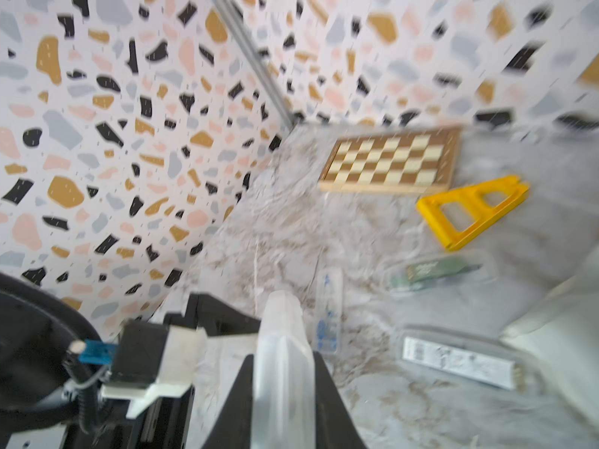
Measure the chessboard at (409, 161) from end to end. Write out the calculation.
Actual size ≈ 23.7 cm
Edge pixels: (325, 164), (456, 160)
Size in the image = sqrt((456 - 325)^2 + (164 - 160)^2) = 131 px
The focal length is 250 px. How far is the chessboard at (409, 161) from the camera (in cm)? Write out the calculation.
Depth = focal length * actual size / size in the image = 250 * 23.7 / 131 = 45.2 cm
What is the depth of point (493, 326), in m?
0.296
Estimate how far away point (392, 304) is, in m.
0.365
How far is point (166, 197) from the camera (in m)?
0.665
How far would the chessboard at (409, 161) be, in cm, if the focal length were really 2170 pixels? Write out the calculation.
Depth = focal length * actual size / size in the image = 2170 * 23.7 / 131 = 392.6 cm
